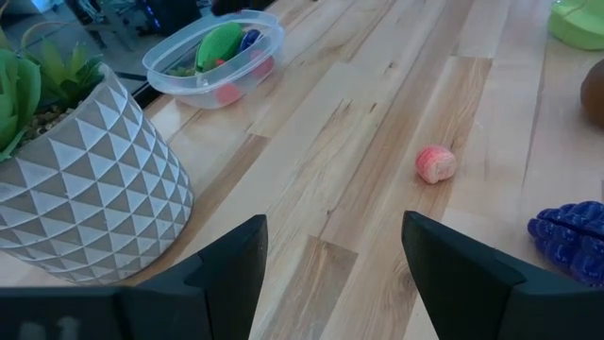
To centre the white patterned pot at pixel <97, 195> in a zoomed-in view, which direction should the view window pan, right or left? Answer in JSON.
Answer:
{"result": "left"}
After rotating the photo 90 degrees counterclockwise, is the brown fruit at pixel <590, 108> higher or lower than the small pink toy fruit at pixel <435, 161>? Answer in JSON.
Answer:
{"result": "higher"}
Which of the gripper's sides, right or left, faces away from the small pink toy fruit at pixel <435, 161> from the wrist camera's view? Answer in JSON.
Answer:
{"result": "left"}
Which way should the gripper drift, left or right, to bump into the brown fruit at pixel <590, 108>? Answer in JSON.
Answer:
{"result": "right"}
